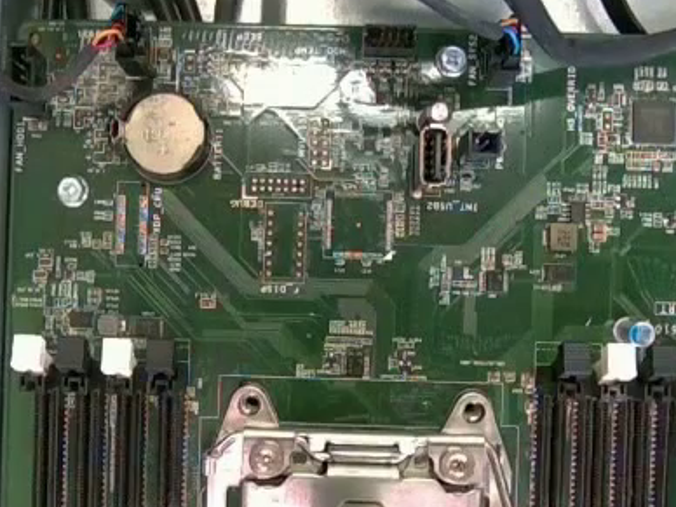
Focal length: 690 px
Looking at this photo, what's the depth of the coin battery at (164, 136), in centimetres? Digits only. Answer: 16.9
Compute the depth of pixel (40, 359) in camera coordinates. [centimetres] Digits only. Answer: 15.4
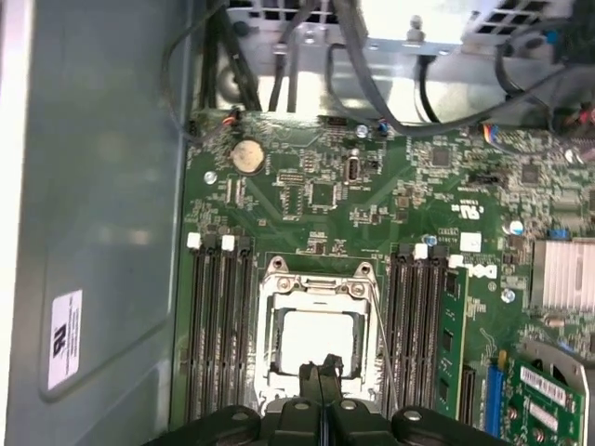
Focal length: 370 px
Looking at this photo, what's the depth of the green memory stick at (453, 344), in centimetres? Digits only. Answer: 21.2
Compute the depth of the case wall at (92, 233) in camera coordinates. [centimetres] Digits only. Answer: 13.9
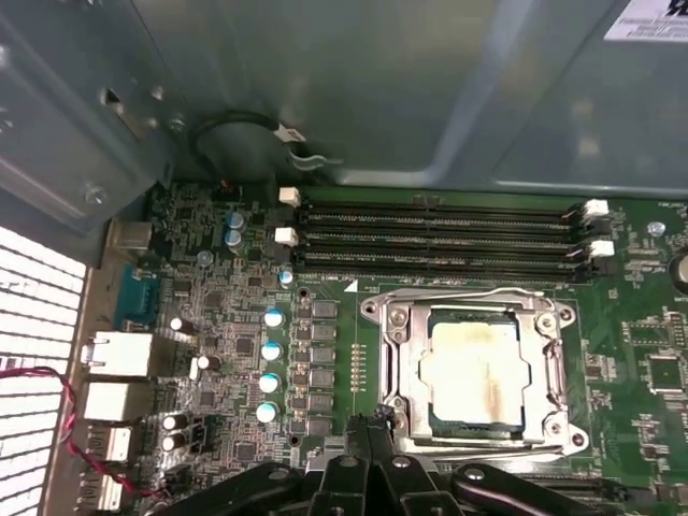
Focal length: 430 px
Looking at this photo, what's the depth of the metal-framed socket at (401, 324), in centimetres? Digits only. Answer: 19.8
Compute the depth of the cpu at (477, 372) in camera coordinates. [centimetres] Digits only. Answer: 19.0
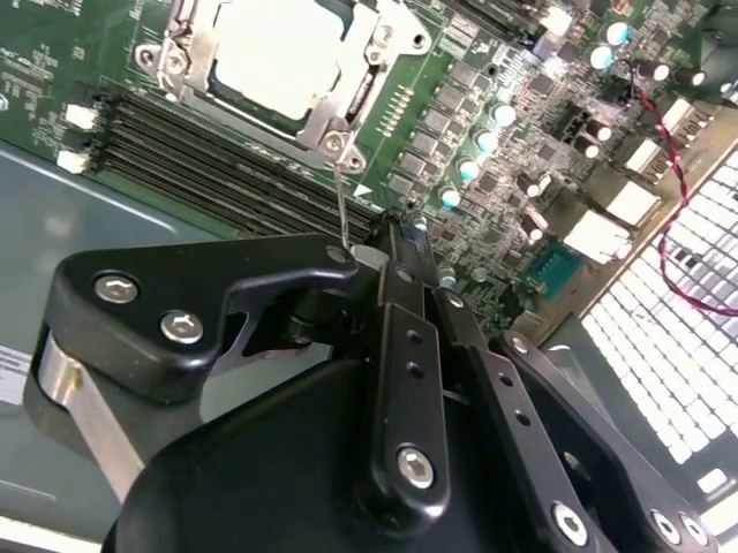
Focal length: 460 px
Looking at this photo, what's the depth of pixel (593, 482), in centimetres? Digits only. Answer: 9.2
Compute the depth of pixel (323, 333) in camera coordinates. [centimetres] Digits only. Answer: 11.4
